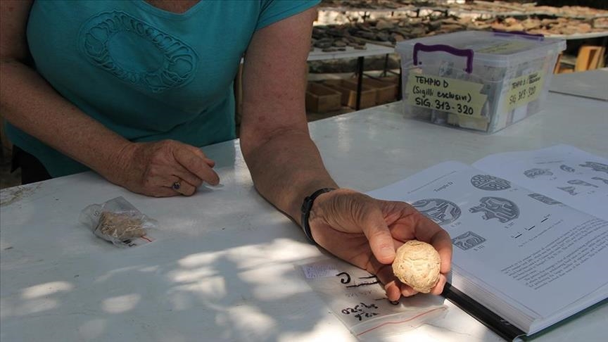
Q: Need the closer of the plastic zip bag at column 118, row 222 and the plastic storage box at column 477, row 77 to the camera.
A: The plastic zip bag.
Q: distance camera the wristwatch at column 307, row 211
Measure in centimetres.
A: 102.1 cm.
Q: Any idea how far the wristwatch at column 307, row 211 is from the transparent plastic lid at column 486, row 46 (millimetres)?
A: 570 mm.
